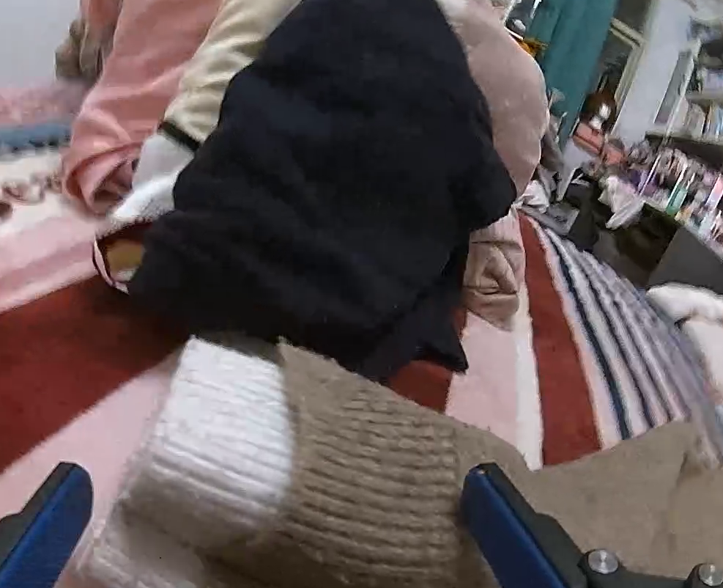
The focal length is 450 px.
Estimate the camera's range to the surface at 307,45. Give it in centimetres. Around 20.7 centimetres.
Which one is closer to the lens, the surface at 518,167 or the sleeve seen at 354,501, in this image? The sleeve seen at 354,501.
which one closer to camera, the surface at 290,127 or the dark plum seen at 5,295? Can't see any dark plum.
